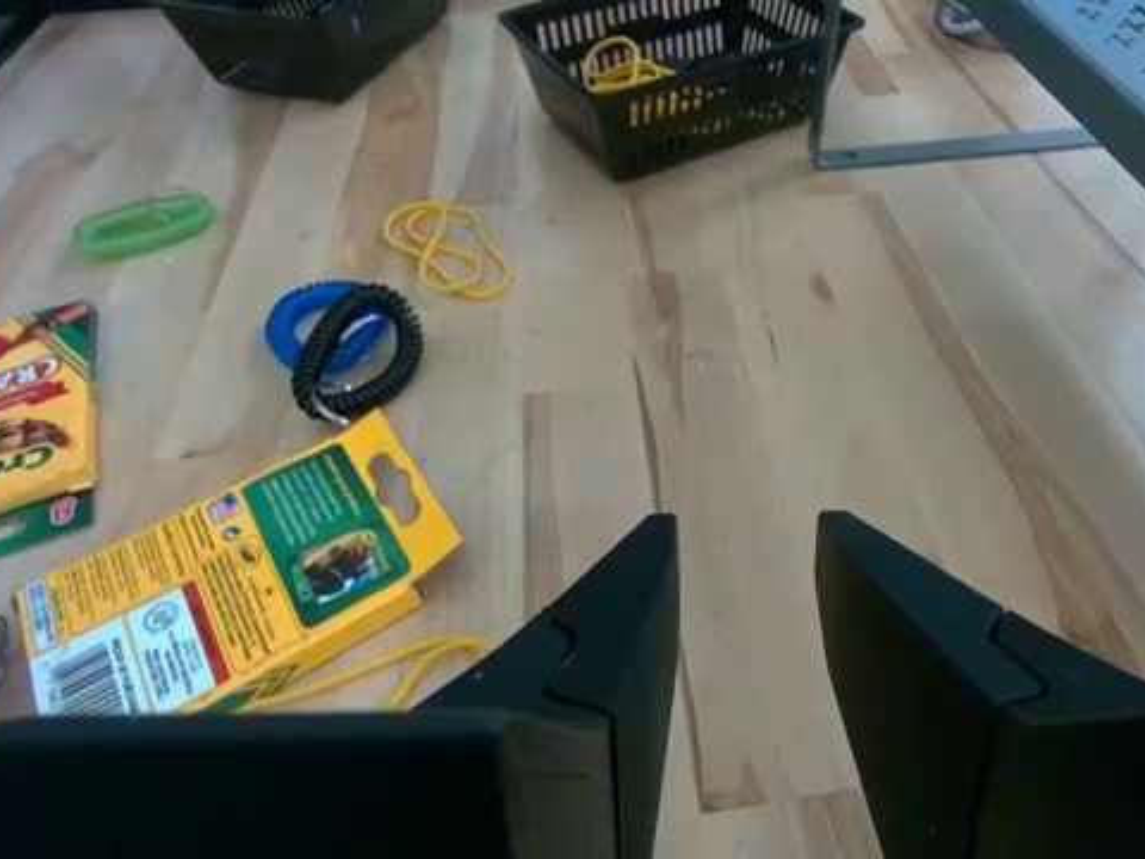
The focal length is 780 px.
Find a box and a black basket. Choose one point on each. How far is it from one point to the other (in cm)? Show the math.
Box: at (182, 623), depth ≈ 21.9 cm
Black basket: at (738, 87), depth ≈ 37.8 cm
Difference in the image plane ≈ 27.8 cm
Depth difference = 37.8 − 21.9 = 15.9 cm
Distance = √(difference in the image plane² + depth difference²) = √(27.8² + 15.9²) = 32.0 cm
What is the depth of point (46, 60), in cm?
48.3
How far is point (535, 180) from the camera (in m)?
0.388
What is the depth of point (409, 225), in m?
0.364
